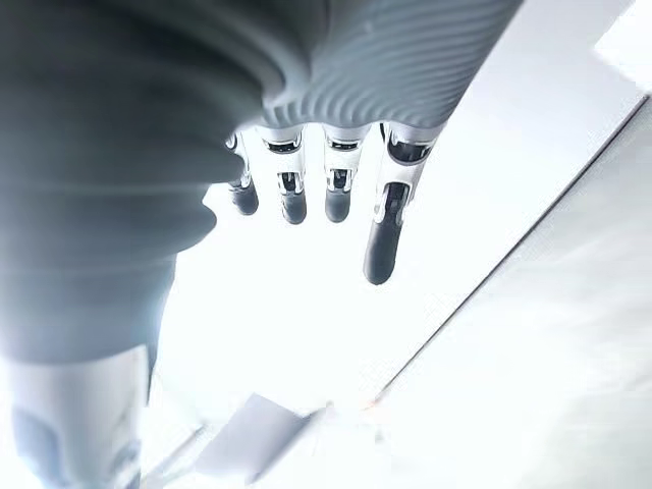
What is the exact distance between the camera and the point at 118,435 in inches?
2.71

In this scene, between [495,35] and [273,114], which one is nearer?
[495,35]

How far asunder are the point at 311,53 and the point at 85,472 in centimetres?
9.5

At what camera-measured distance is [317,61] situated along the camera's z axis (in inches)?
2.55

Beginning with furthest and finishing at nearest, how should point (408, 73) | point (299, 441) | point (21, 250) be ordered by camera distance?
point (299, 441), point (408, 73), point (21, 250)

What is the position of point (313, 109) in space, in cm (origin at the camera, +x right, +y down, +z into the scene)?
(0.1, -3.9, 8.1)

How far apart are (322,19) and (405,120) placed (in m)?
0.036

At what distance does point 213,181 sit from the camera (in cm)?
6.1

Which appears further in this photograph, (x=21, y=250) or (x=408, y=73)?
(x=408, y=73)

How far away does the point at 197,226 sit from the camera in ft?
0.206

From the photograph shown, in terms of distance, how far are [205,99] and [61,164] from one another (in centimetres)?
2.3

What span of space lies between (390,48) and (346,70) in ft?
0.033

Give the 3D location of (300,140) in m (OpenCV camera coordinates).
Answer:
(-0.004, -0.058, 0.148)

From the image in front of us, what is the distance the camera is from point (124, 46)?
42 mm

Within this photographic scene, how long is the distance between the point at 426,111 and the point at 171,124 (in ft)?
0.197

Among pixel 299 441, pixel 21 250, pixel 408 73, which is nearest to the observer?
pixel 21 250

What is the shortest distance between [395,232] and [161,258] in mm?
97

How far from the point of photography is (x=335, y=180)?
16.9 cm

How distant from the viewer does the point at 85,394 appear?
0.201 ft

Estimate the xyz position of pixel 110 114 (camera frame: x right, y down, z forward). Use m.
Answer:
(-0.028, -0.021, 0.045)

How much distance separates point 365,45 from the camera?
62 mm

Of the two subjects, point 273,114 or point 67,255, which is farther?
point 273,114

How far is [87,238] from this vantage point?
50 millimetres
